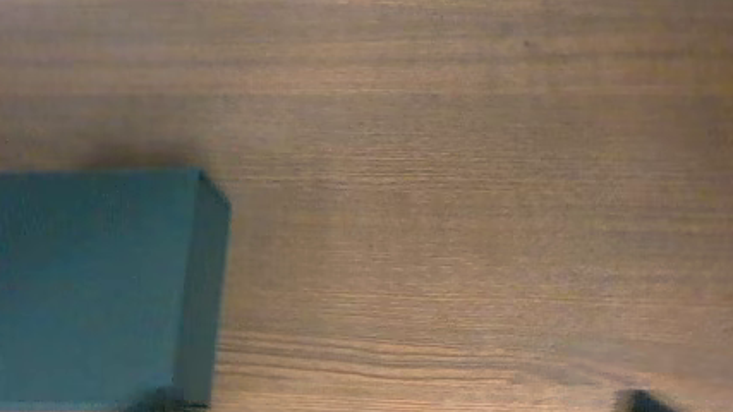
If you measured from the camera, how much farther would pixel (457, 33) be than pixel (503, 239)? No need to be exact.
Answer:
9cm.
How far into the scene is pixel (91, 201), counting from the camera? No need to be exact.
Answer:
45cm.
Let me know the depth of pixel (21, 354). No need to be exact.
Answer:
41cm.
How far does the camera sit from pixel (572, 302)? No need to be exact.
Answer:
47cm.
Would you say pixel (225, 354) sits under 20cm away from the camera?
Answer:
No.
